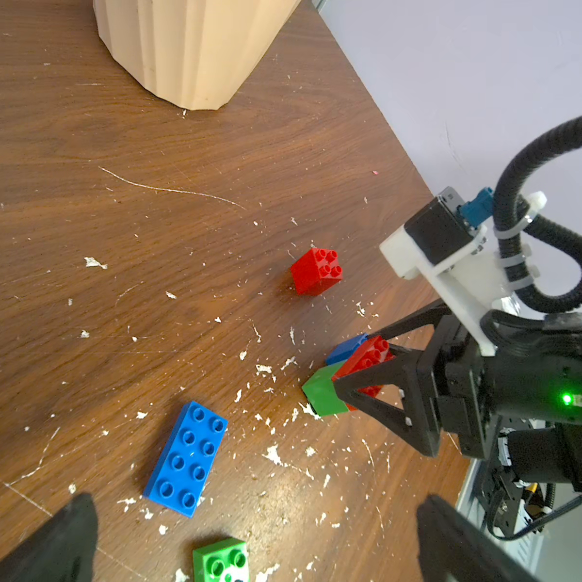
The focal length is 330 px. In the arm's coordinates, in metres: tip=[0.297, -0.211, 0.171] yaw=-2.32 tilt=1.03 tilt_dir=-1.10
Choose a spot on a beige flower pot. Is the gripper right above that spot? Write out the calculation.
Beige flower pot: at (190, 47)
Spot straight below the gripper: (137, 491)
Gap right in the picture ≈ -0.022 m, ignoring height (the point only appears right of the landing spot because of the viewpoint)
Gap up in the picture ≈ 0.321 m
Picture right, in the arm's axes = (cos(yaw), sin(yaw)) = (cos(-2.32), sin(-2.32)) = (-0.681, -0.732)
Picture up, in the arm's axes = (-sin(yaw), cos(yaw)) = (0.732, -0.681)
Move = gap right × picture right + gap up × picture up = -0.022 × (-0.681, -0.732) + 0.321 × (0.732, -0.681) = (0.250, -0.202) m
New position = tip + move = (0.297, -0.211) + (0.250, -0.202) = (0.547, -0.413) m
Length of the move = √(0.250² + (-0.202)²) = 0.321 m
Lined up (within 0.02 m)? 0.321 ≥ 0.02, so no
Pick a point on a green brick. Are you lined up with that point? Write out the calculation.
Green brick: at (219, 560)
Spot straight below the gripper: (137, 491)
Gap right in the picture ≈ 0.052 m
Gap up in the picture ≈ -0.037 m
Picture right, in the arm's axes = (cos(yaw), sin(yaw)) = (cos(-2.32), sin(-2.32)) = (-0.681, -0.732)
Picture up, in the arm's axes = (-sin(yaw), cos(yaw)) = (0.732, -0.681)
Move = gap right × picture right + gap up × picture up = 0.052 × (-0.681, -0.732) + (-0.037) × (0.732, -0.681) = (-0.062, -0.013) m
New position = tip + move = (0.297, -0.211) + (-0.062, -0.013) = (0.235, -0.224) m
Length of the move = √((-0.062)² + (-0.013)²) = 0.063 m
Lined up (within 0.02 m)? 0.063 ≥ 0.02, so no
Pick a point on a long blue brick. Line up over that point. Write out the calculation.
Long blue brick: at (183, 467)
Spot straight below the gripper: (137, 491)
Gap right in the picture ≈ 0.022 m
Gap up in the picture ≈ 0.013 m
Picture right, in the arm's axes = (cos(yaw), sin(yaw)) = (cos(-2.32), sin(-2.32)) = (-0.681, -0.732)
Picture up, in the arm's axes = (-sin(yaw), cos(yaw)) = (0.732, -0.681)
Move = gap right × picture right + gap up × picture up = 0.022 × (-0.681, -0.732) + 0.013 × (0.732, -0.681) = (-0.005, -0.025) m
New position = tip + move = (0.297, -0.211) + (-0.005, -0.025) = (0.292, -0.236) m
Length of the move = √((-0.005)² + (-0.025)²) = 0.025 m
Lined up before moving (within 0.02 m)? 0.025 ≥ 0.02, so no
